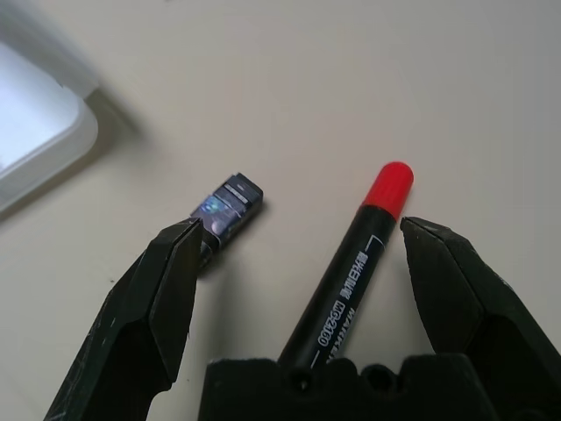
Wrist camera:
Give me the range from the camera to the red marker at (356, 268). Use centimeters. 13.9 centimeters.
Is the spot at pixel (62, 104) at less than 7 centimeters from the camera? No.
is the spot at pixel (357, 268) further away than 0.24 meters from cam No.
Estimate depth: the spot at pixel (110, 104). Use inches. 6.8 inches.
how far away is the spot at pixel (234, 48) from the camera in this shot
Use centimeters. 19.3 centimeters.
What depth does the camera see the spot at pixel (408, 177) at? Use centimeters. 16.2 centimeters.
